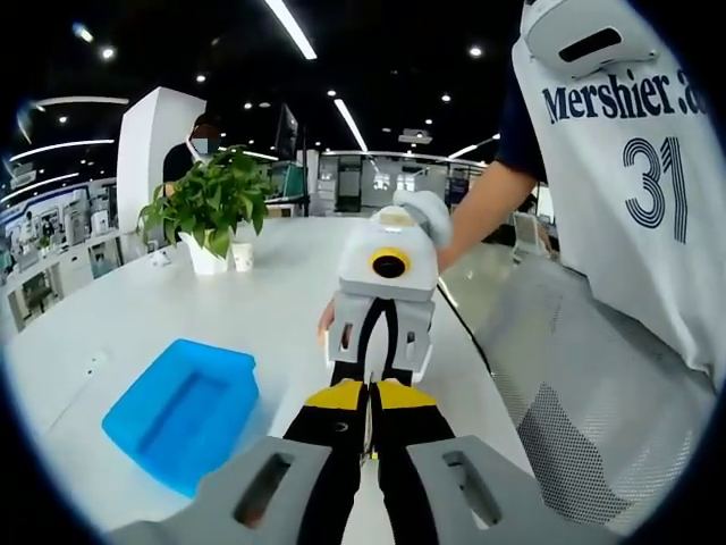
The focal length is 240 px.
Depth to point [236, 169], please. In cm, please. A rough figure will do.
About 53 centimetres
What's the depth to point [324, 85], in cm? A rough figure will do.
About 286 centimetres
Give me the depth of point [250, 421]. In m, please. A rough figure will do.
About 0.19 metres
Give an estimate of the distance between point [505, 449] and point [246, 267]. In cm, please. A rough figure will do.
About 67 centimetres
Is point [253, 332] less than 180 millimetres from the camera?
No
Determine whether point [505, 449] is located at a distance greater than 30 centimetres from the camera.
No
